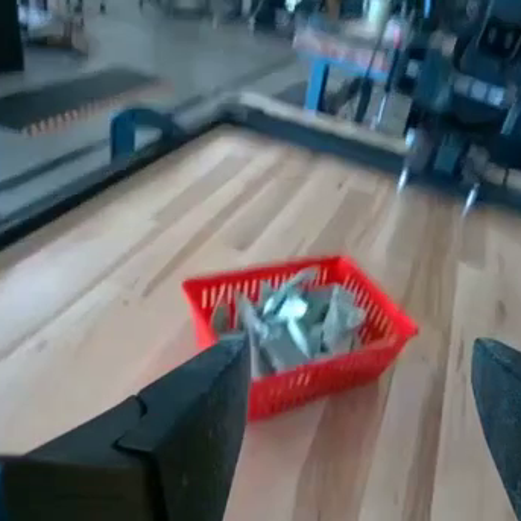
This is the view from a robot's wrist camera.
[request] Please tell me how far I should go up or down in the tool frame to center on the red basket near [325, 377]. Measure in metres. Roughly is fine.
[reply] Move the gripper 0.13 m down.
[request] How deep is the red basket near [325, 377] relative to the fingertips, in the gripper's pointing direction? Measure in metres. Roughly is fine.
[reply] The red basket near [325, 377] is 0.21 m ahead.
